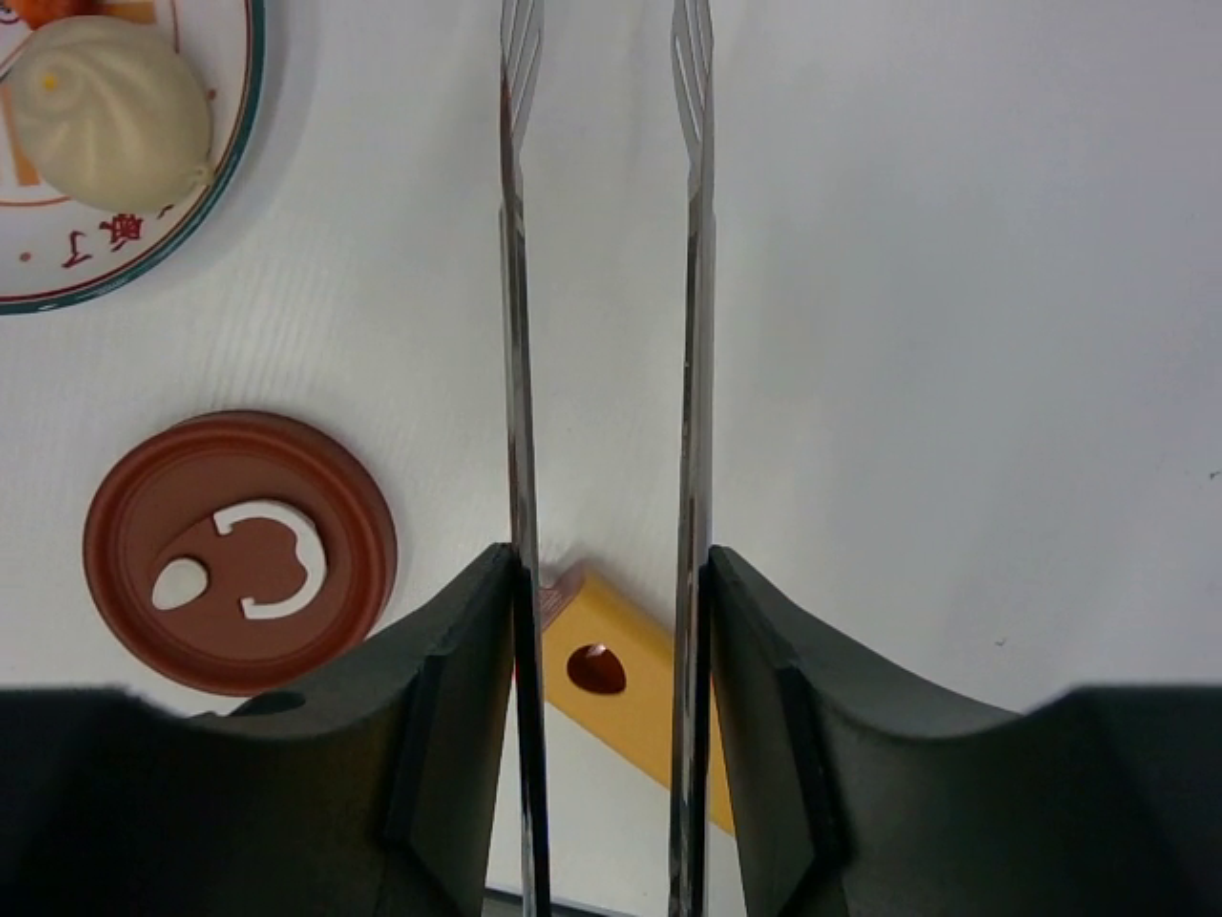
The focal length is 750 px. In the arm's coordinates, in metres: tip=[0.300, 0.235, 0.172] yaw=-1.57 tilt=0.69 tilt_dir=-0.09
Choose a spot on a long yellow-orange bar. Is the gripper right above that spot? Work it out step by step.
Long yellow-orange bar: at (621, 669)
Spot straight below the gripper: (587, 442)
Gap right in the picture ~ 0.012 m
Gap up in the picture ~ -0.090 m
Picture right, in the arm's axes = (cos(yaw), sin(yaw)) = (cos(-1.57), sin(-1.57)) = (0.001, -1.000)
Picture up, in the arm's axes = (-sin(yaw), cos(yaw)) = (1.000, 0.001)
Move = gap right * picture right + gap up * picture up = 0.012 * (0.001, -1.000) + (-0.090) * (1.000, 0.001) = (-0.090, -0.012) m
New position = tip + move = (0.300, 0.235) + (-0.090, -0.012) = (0.210, 0.223) m
Length of the move = sqrt((-0.090)**2 + (-0.012)**2) = 0.091 m
Lined up (within 0.02 m)? 0.091 >= 0.02, so no
